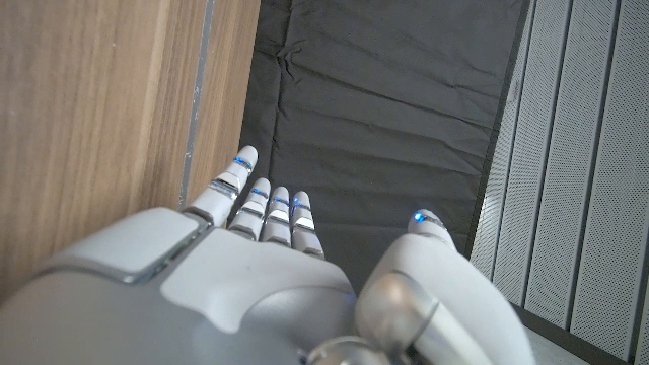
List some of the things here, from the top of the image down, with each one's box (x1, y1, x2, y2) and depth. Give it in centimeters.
- black fabric sheet: [240, 0, 527, 290], 69.0 cm
- white perforated metal panel: [524, 0, 617, 328], 114.9 cm
- white perforated metal panel: [493, 0, 570, 305], 134.0 cm
- white perforated metal panel: [471, 1, 534, 280], 150.8 cm

